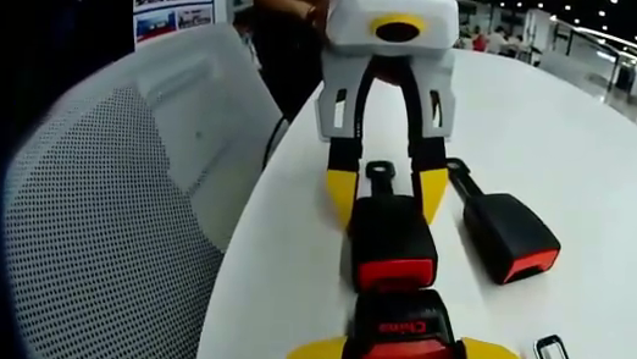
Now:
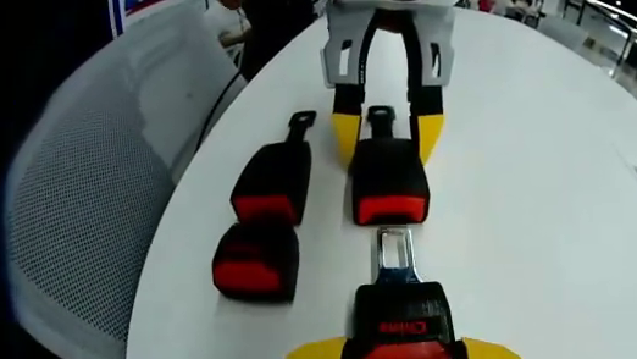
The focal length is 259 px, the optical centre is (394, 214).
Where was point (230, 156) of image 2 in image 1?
[300, 206]
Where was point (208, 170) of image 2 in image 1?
[273, 221]
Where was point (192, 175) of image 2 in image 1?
[251, 225]
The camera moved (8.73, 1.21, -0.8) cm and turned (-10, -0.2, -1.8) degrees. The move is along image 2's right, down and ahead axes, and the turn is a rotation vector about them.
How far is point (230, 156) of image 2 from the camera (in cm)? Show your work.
Match in image 1: (300, 206)
Lens distortion: too large to triangulate
Depth ≈ 22.4 cm
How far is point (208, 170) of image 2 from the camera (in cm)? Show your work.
Match in image 1: (273, 221)
Lens distortion: too large to triangulate
Depth ≈ 21.1 cm
